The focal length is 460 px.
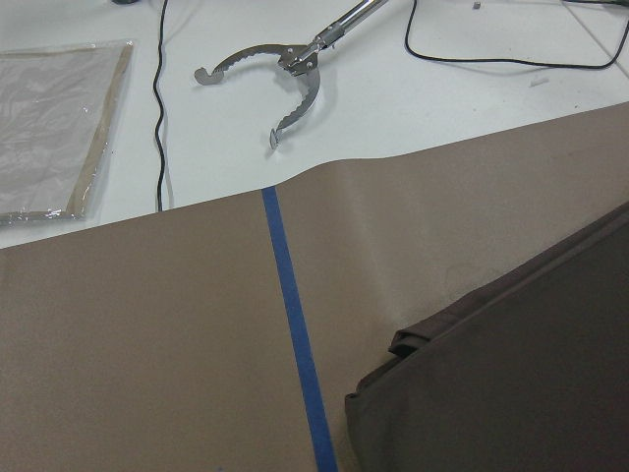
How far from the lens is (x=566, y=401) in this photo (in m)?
0.242

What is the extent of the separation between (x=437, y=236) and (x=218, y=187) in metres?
0.253

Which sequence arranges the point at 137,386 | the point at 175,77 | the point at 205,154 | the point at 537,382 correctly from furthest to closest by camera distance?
the point at 175,77 > the point at 205,154 > the point at 137,386 > the point at 537,382

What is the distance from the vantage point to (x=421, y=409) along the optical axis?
0.797 feet

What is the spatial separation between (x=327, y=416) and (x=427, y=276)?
0.104 meters

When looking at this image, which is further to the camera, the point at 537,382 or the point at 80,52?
the point at 80,52

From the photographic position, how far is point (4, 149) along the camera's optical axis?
0.513 m

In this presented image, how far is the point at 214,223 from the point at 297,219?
0.193ft

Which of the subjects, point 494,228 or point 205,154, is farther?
point 205,154

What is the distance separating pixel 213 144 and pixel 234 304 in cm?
26.4

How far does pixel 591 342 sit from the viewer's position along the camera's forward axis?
0.840ft

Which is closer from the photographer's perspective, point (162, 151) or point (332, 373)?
point (332, 373)

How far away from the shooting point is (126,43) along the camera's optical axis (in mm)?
603

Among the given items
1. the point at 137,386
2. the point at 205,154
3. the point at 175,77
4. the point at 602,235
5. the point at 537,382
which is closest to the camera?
the point at 537,382

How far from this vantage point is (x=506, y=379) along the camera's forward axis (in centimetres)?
25.0

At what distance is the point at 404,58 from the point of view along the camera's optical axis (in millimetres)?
544

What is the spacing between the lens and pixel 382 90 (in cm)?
52.0

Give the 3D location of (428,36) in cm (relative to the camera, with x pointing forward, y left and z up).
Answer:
(56.1, -14.0, 24.7)

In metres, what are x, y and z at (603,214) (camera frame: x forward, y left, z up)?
(0.298, -0.189, 0.016)

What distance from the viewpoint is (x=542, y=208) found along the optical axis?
30.5 cm

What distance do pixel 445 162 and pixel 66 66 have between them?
513mm

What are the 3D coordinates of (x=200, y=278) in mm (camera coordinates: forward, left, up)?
(302, 76, -27)

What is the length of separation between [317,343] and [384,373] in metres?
0.042
